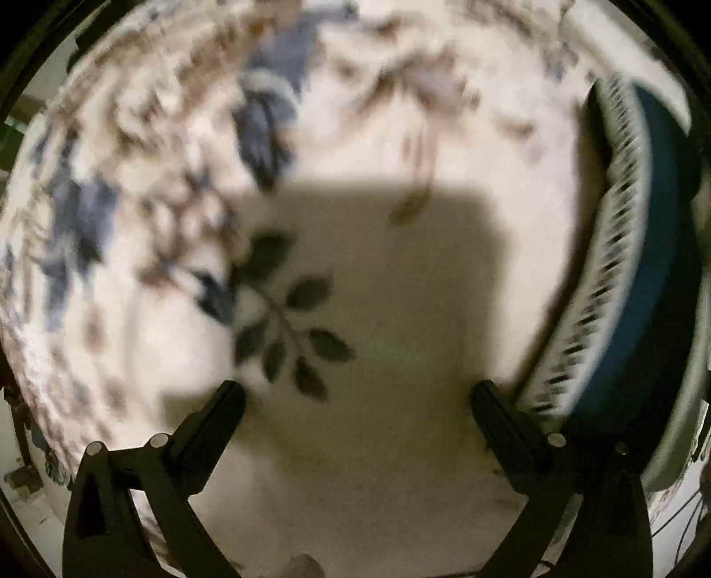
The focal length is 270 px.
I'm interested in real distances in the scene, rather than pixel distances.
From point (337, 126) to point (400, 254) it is 57 mm.
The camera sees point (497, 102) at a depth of 97 mm.
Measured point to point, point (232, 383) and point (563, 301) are 148 mm apart.
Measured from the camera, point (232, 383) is 94 mm away.
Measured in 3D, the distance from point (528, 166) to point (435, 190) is 54 mm.
